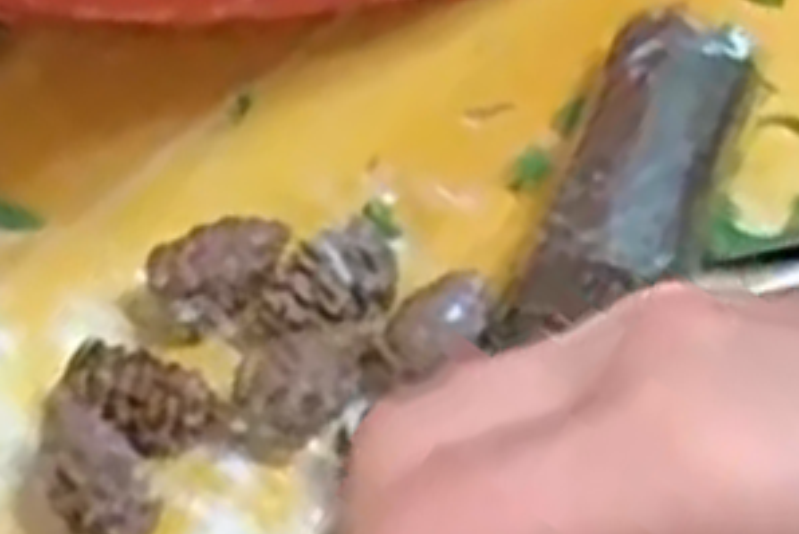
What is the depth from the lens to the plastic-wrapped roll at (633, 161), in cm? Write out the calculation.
Edges: (671, 10), (526, 344)
Physical size across the line of sight ≈ 8.6 cm
Apparent size = √((671 − 526)² + (344 − 10)²) = 364 px
Focal length ≈ 1880 px
Distance = focal length × physical size / apparent size = 1880 × 8.6 / 364 = 44.4 cm
